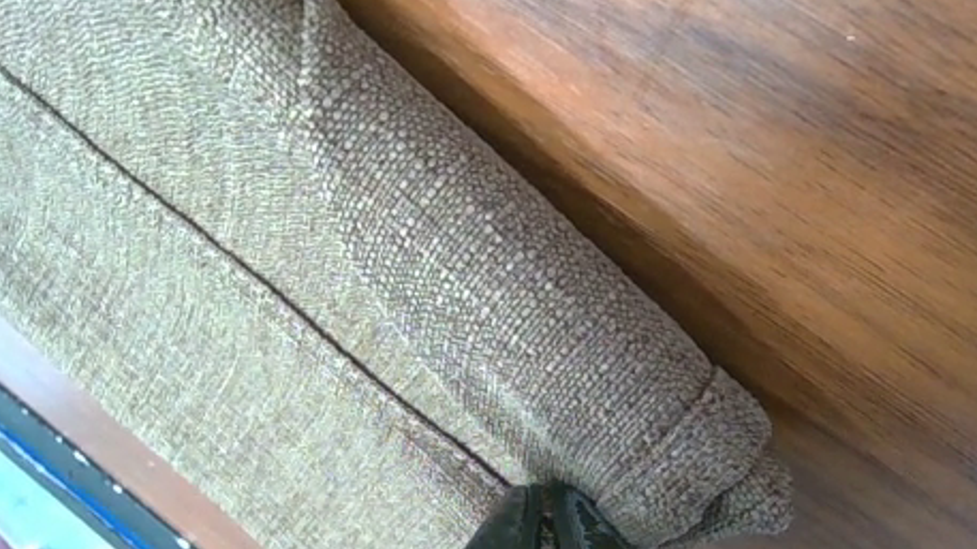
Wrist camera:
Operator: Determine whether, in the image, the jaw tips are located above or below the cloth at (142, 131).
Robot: below
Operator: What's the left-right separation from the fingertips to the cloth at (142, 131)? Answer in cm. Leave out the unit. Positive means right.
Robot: -7.1
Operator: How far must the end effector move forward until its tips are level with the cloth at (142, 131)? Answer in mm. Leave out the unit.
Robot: 47
